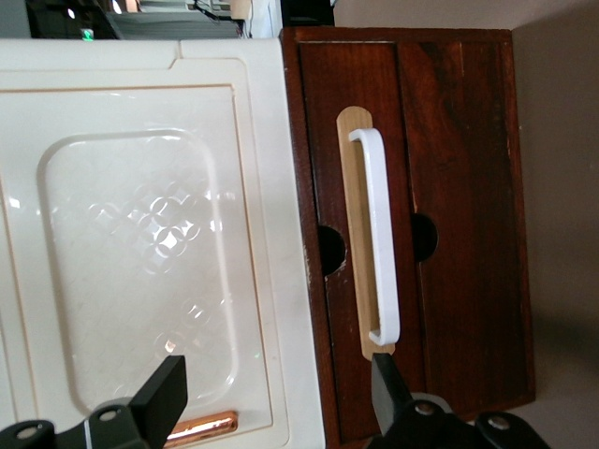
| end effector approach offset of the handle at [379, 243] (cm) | 10.4 |
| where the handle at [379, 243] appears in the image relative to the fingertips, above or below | above |
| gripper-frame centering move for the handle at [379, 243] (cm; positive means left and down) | -6.8, -2.5 |
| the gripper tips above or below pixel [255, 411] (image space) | above |
